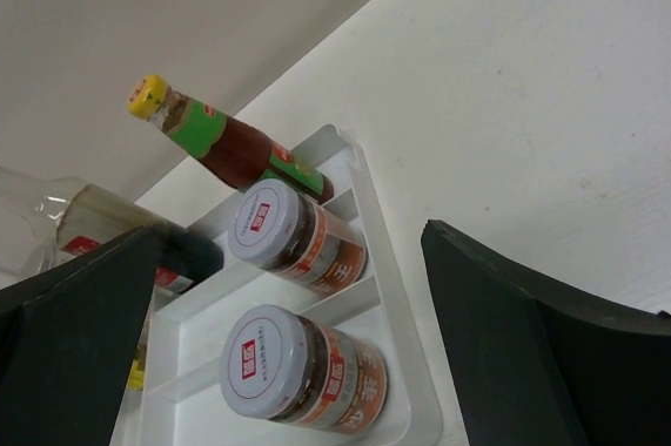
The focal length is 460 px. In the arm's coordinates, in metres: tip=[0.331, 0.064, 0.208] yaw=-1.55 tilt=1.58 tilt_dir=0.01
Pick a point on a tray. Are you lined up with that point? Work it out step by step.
Tray: pixel (187, 414)
Where the gripper would land, going straight down: (528, 368)
Error right in the picture ≈ -0.308 m
Error up in the picture ≈ 0.026 m (measured in the arm's xy plane; from this camera angle, the point appears below the landing spot)
Picture right, in the arm's axes = (cos(yaw), sin(yaw)) = (cos(-1.55), sin(-1.55)) = (0.021, -1.000)
Picture up, in the arm's axes = (-sin(yaw), cos(yaw)) = (1.000, 0.021)
Move = error right × picture right + error up × picture up = -0.308 × (0.021, -1.000) + 0.026 × (1.000, 0.021) = (0.020, 0.309) m
Goal = tip + move = (0.331, 0.064) + (0.020, 0.309) = (0.351, 0.373) m
Length of the move = √(0.020² + 0.309²) = 0.310 m
Lined up (within 0.02 m)? 0.310 ≥ 0.02, so no
